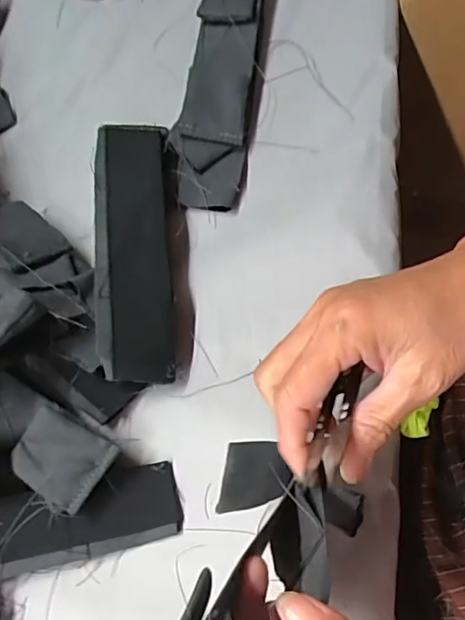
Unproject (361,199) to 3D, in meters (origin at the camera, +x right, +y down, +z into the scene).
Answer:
(0.090, -0.073, 0.371)

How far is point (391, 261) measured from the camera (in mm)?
346

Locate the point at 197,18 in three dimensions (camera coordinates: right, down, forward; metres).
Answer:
(-0.021, -0.207, 0.435)

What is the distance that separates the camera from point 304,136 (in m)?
0.400

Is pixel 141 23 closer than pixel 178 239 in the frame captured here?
No

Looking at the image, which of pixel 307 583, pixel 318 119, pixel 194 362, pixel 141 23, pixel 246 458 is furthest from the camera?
pixel 141 23

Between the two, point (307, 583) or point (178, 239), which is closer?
point (307, 583)

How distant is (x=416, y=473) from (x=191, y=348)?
171 millimetres

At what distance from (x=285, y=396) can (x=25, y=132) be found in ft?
1.042

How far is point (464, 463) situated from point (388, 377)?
0.165 meters

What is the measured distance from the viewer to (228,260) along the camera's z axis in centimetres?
36.7

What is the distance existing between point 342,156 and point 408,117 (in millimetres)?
202

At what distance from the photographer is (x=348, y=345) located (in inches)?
8.56

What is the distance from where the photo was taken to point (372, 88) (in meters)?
0.402

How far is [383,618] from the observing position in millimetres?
257

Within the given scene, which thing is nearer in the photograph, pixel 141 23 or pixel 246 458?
pixel 246 458

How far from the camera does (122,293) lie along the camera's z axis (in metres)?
0.342

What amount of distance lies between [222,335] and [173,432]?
6.9cm

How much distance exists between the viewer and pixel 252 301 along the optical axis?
1.146 ft

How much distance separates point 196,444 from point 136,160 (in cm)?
20.1

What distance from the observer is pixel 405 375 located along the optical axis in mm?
217

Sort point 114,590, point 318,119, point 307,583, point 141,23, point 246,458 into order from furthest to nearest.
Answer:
point 141,23 > point 318,119 > point 114,590 > point 246,458 > point 307,583

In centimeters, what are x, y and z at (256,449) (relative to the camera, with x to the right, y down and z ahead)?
(1.2, 7.1, 25.8)
